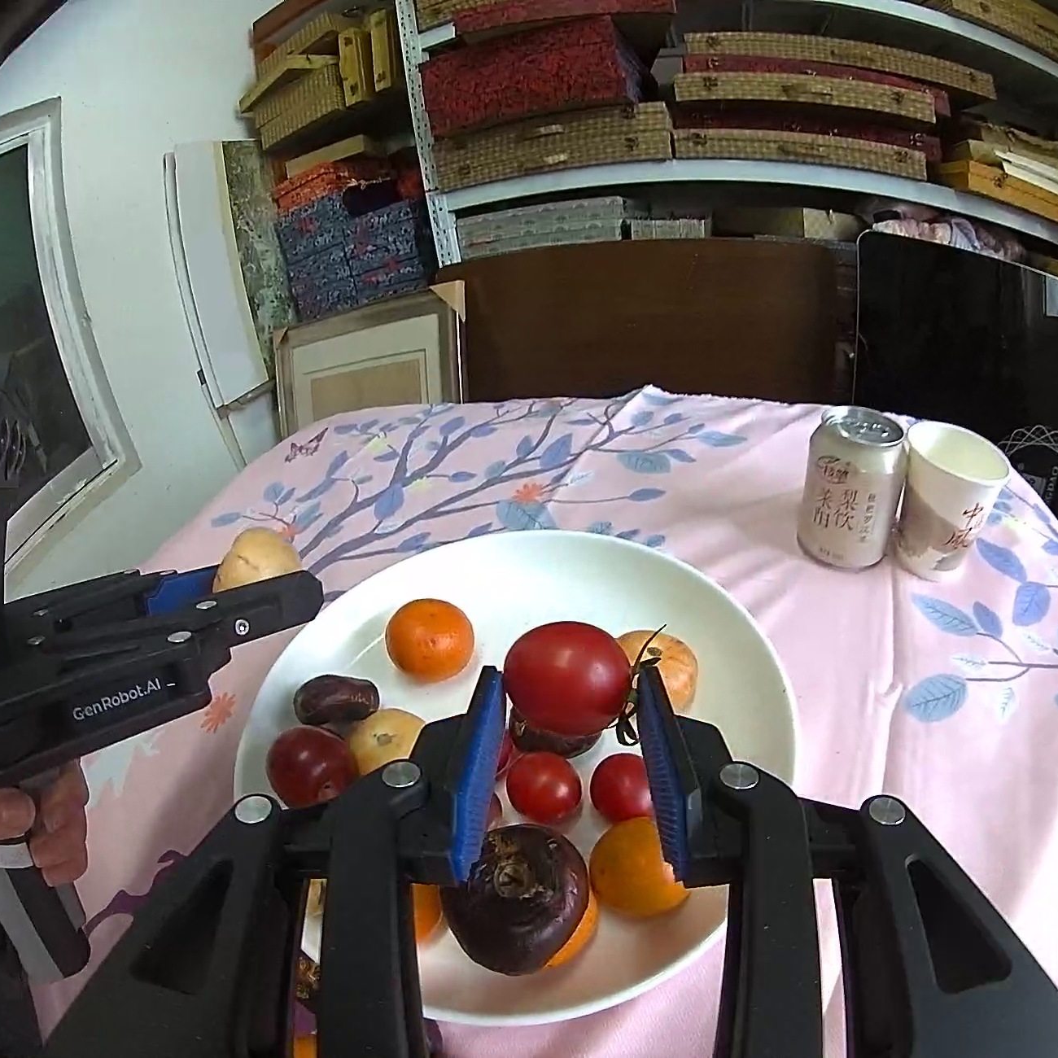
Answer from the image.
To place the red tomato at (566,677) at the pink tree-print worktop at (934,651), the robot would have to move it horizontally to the right in the image.
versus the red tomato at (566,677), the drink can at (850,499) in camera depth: farther
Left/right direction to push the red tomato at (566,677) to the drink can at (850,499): right.
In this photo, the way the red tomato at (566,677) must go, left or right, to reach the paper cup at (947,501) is right.
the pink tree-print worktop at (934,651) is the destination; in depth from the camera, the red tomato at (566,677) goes farther
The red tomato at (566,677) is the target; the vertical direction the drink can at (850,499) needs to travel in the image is down.
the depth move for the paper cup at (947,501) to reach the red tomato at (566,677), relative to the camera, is closer
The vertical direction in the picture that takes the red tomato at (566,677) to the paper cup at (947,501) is up.
